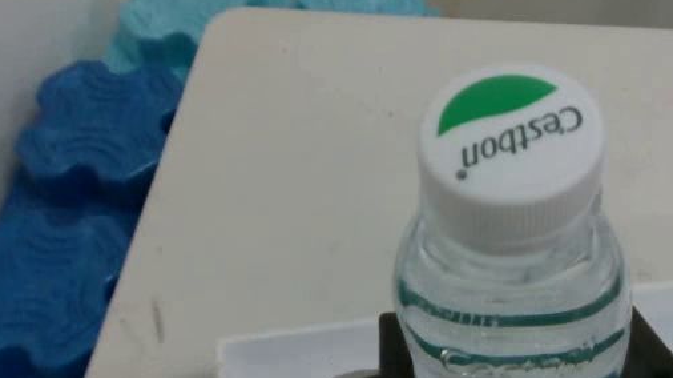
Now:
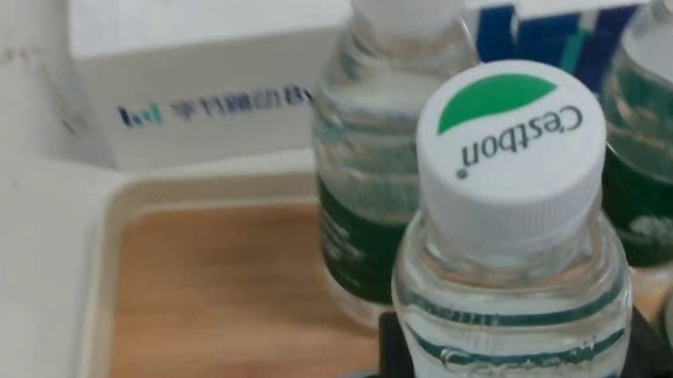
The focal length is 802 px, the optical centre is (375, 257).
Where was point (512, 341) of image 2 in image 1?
moved
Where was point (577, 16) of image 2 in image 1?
out of view
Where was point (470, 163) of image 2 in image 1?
moved
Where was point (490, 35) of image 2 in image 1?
out of view
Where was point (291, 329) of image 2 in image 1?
out of view
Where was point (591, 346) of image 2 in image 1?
moved
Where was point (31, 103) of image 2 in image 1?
out of view
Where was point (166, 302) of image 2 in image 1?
out of view
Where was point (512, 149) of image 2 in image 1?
moved
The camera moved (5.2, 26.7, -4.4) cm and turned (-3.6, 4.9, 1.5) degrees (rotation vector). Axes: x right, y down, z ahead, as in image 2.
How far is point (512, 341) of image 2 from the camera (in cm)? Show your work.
In image 1: it moved, so can't triangulate
Depth: about 15.8 cm
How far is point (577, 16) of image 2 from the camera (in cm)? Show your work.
In image 1: out of view, so can't triangulate
Depth: about 37.1 cm
